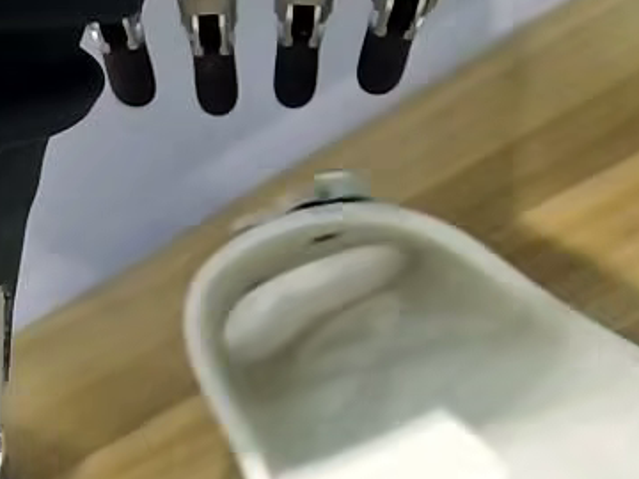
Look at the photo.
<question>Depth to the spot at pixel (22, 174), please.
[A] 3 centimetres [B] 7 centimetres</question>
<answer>[B]</answer>
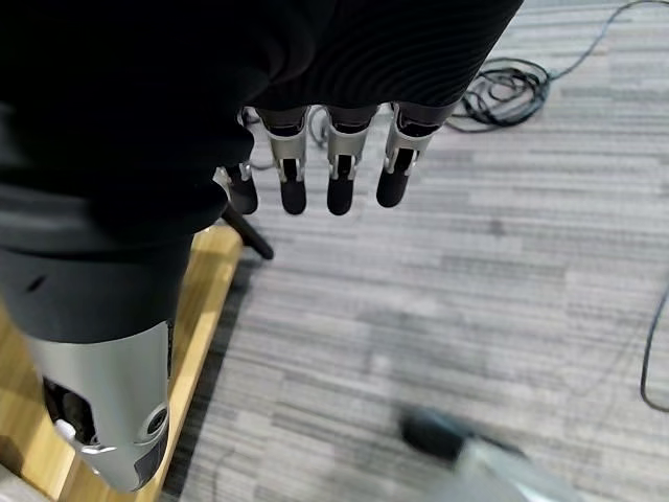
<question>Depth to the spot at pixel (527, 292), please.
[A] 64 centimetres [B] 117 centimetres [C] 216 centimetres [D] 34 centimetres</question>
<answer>[A]</answer>
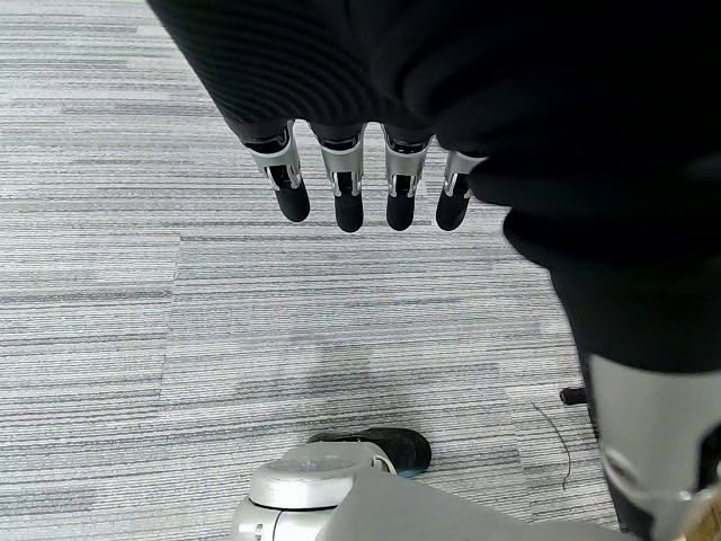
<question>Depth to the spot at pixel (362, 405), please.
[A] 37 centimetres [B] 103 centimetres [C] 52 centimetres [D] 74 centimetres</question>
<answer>[C]</answer>
